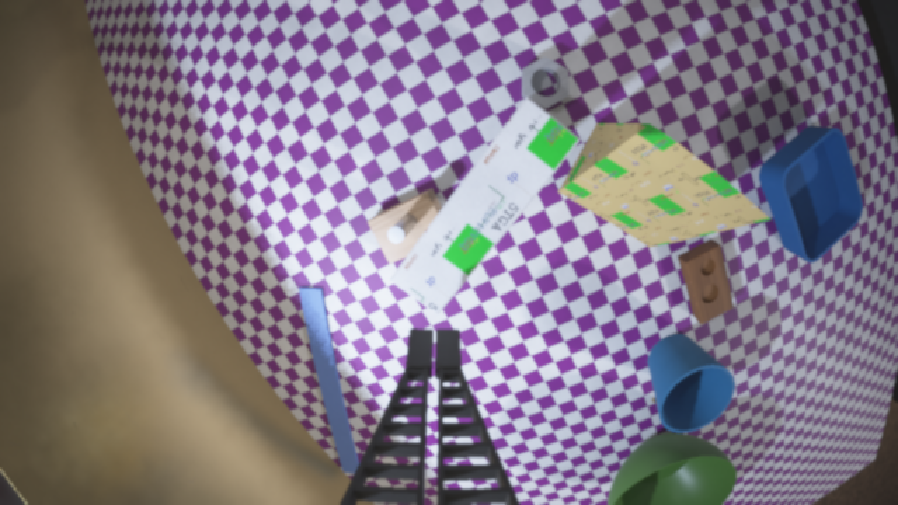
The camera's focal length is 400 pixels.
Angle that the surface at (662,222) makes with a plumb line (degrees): 28
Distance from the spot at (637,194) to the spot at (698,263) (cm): 12
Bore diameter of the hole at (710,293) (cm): 2
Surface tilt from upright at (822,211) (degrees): 89
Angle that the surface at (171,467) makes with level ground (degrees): 90
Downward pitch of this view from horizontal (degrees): 70
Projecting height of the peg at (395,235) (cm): 5
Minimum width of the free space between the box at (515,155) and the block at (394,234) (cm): 1
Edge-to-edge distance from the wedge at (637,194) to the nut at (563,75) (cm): 4
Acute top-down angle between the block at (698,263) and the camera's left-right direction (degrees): 62
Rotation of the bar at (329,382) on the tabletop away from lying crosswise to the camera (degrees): 88
